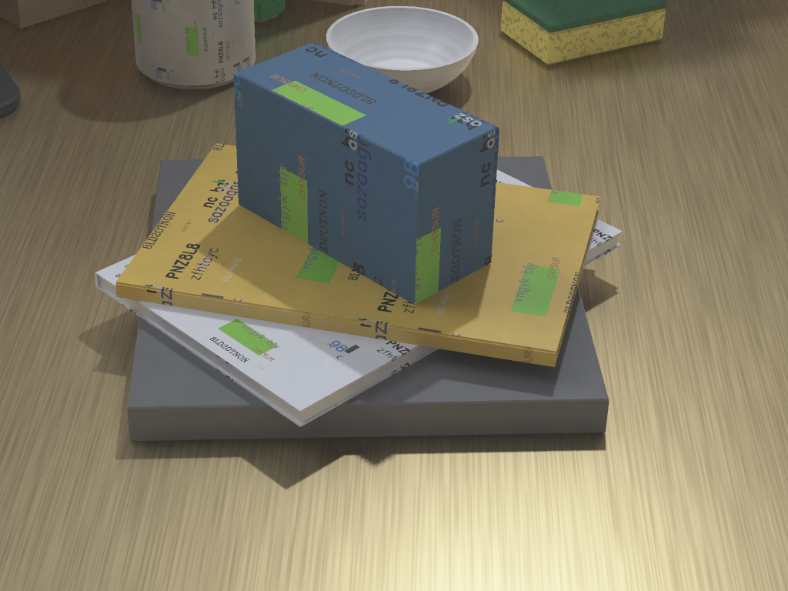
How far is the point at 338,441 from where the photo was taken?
32.20 inches

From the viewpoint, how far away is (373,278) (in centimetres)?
86.4

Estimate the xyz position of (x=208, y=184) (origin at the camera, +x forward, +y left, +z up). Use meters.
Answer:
(0.950, 0.109, 0.065)

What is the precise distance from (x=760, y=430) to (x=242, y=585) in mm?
283

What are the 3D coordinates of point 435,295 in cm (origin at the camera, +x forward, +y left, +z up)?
(85.6, -2.2, 0.0)

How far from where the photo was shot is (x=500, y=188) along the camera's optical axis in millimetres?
952

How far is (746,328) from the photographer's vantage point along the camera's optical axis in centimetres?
90.9

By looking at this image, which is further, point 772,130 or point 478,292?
point 772,130

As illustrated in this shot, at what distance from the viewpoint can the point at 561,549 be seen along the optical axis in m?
0.75

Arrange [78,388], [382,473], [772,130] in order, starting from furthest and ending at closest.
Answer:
[772,130] → [78,388] → [382,473]

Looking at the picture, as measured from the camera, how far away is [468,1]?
1.28 m

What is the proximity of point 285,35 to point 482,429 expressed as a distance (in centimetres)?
49.6

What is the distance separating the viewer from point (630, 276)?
0.95 meters

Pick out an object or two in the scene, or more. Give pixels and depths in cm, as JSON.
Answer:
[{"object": "bowl", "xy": [406, 44], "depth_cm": 118.4}]

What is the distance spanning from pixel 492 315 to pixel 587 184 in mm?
228

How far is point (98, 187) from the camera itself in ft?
3.37

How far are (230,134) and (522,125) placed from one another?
0.652ft
